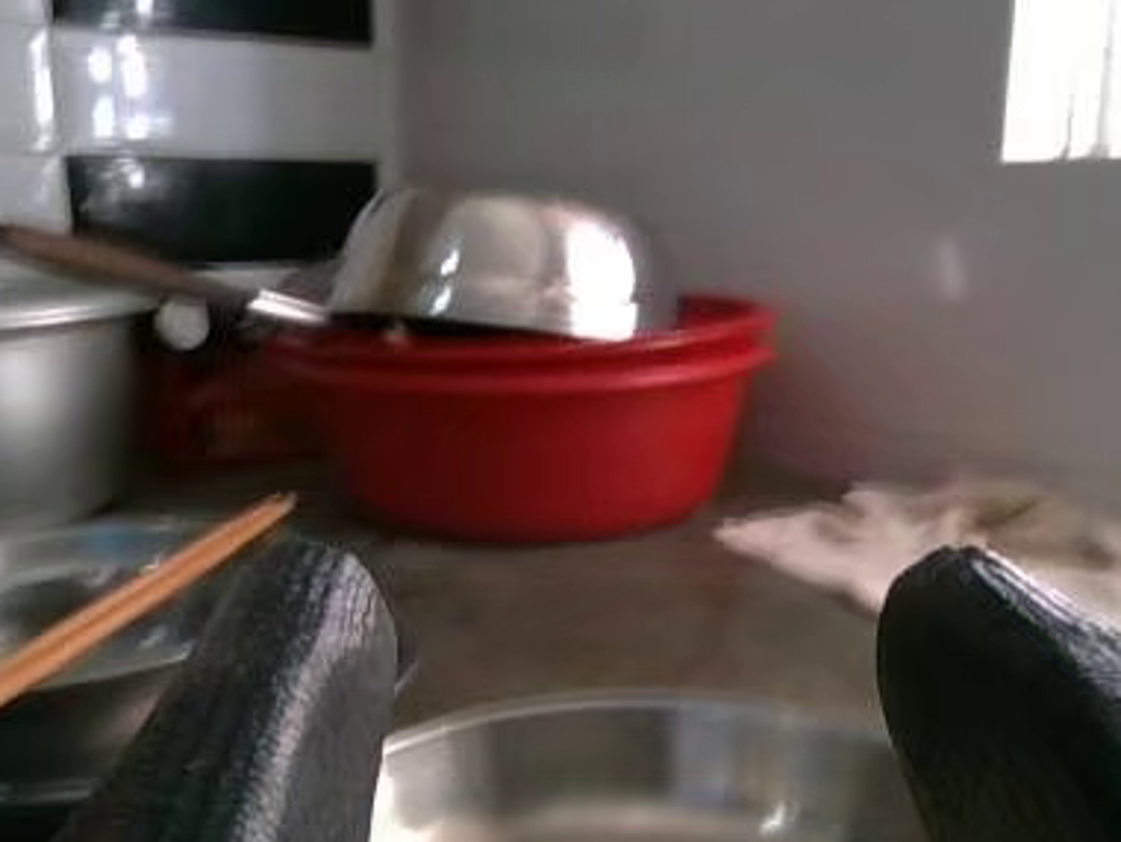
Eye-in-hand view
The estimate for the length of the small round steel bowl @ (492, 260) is 17.7 centimetres.
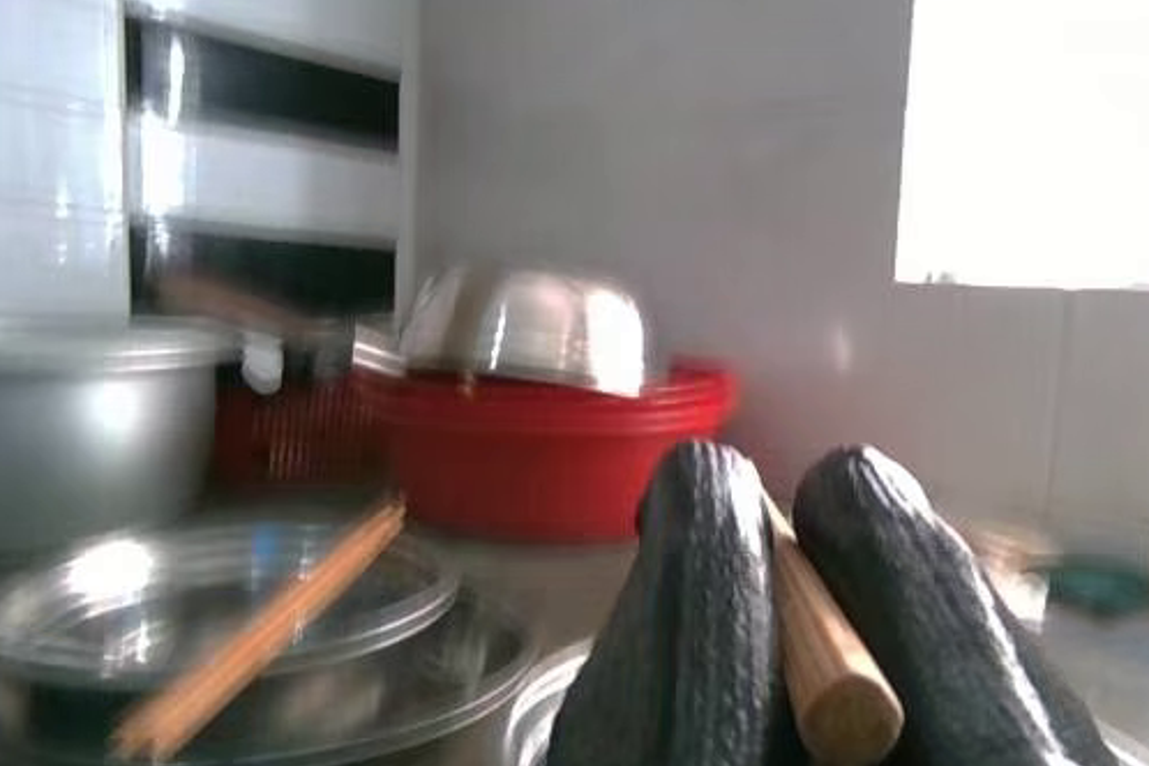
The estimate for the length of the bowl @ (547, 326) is 16.8 centimetres.
